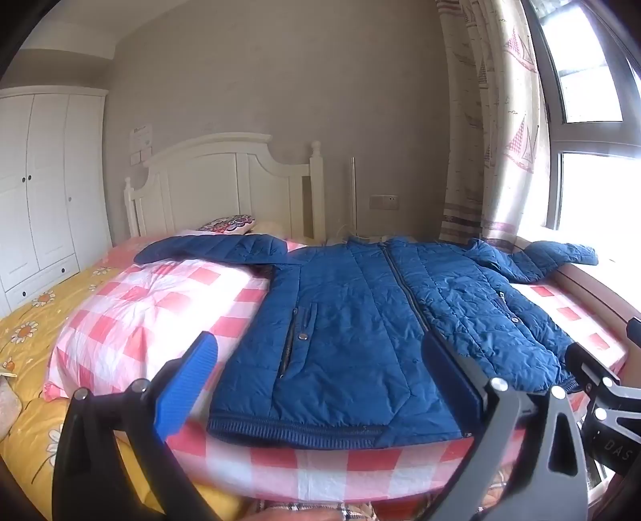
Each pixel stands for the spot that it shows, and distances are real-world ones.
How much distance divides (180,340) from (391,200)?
4.345ft

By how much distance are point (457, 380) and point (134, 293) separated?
55.4 cm

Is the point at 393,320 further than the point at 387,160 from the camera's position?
No

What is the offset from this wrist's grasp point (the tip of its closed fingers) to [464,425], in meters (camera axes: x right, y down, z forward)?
(0.049, 0.019, -0.071)

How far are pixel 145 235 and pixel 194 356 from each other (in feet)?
6.642

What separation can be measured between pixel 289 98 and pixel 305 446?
5.147 ft

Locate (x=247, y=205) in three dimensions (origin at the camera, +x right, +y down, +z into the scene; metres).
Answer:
(-0.434, -0.360, 1.433)

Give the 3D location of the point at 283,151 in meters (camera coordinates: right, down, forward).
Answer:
(-0.207, -0.670, 1.343)

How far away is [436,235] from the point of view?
1.408 metres

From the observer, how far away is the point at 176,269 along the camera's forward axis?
0.507 meters

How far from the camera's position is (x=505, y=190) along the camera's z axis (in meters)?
0.597

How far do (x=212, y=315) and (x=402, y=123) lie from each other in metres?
1.388

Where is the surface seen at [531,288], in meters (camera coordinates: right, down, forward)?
(0.523, 0.058, 0.440)

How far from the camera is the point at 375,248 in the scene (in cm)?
69.2

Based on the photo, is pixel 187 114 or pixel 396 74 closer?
pixel 396 74

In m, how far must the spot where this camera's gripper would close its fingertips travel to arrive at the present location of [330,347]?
0.196

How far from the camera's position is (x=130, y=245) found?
1.335 meters

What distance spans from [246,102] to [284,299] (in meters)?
1.400

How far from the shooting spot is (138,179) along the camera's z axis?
149.8 cm

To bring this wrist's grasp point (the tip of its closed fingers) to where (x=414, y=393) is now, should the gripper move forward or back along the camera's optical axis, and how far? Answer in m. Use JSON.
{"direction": "forward", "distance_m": 0.082}

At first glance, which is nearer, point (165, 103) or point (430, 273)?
point (430, 273)

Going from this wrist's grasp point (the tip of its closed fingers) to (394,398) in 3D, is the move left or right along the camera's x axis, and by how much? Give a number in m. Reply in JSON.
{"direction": "right", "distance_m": 0.075}

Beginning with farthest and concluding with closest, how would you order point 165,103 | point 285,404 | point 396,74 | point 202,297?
point 165,103 → point 396,74 → point 202,297 → point 285,404

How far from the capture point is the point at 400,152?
127.1cm

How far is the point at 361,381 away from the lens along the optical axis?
0.242 metres

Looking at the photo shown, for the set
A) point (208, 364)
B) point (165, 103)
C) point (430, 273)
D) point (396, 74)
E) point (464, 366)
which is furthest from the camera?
point (165, 103)

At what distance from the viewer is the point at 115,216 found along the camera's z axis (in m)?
1.624
